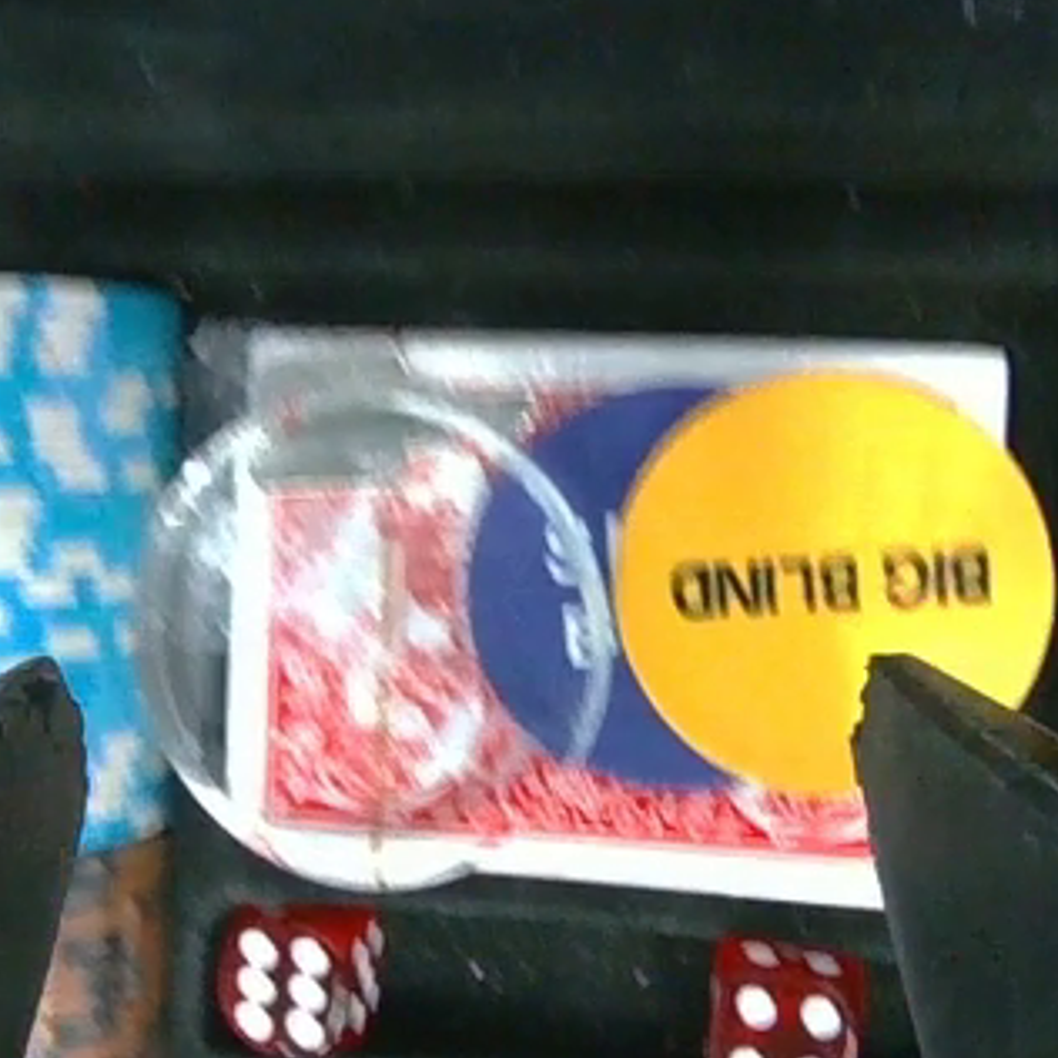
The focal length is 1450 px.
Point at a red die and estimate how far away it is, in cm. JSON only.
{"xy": [781, 989], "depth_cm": 17.5}
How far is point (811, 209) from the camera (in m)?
0.151
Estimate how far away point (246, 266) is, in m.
0.170
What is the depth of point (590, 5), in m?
0.142
